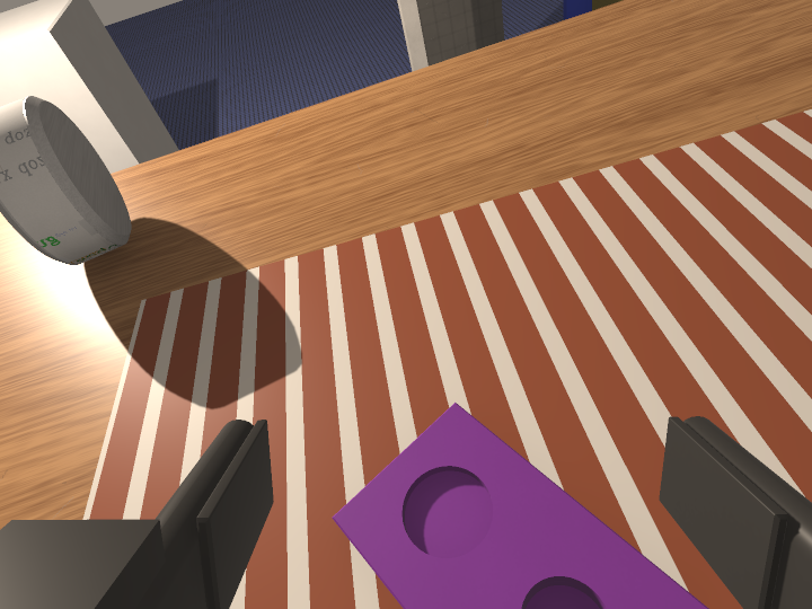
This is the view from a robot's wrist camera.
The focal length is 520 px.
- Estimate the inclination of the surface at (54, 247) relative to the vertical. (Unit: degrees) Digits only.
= 17
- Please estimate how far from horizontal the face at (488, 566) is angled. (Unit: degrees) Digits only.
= 0
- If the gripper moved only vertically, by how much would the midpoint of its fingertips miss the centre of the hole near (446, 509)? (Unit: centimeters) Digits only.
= 2.0
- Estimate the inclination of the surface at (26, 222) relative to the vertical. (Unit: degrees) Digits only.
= 7
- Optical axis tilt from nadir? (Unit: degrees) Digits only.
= 44
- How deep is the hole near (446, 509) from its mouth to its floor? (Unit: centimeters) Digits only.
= 0.4
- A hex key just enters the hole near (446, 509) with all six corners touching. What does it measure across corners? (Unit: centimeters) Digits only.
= 2.7
